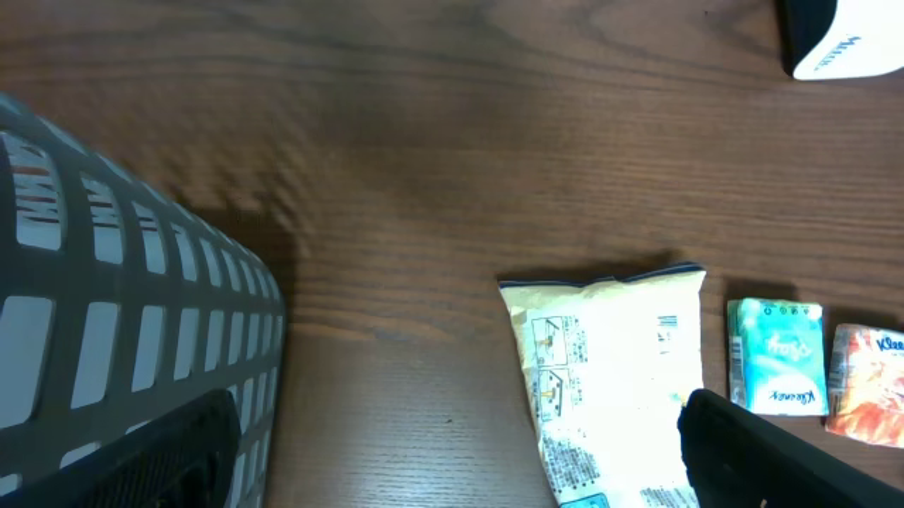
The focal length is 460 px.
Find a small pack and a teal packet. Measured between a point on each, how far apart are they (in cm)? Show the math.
Small pack: pixel (867, 350), depth ~ 29.4 cm
Teal packet: pixel (777, 374), depth ~ 29.1 cm
Difference in the image plane ~ 6.3 cm
Depth difference = 29.4 - 29.1 = 0.3 cm
Distance = sqrt(difference in the image plane**2 + depth difference**2) = sqrt(6.3**2 + 0.3**2) = 6.3 cm
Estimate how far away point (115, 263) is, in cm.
13.2
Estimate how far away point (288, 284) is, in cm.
32.7
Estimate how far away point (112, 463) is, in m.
0.07
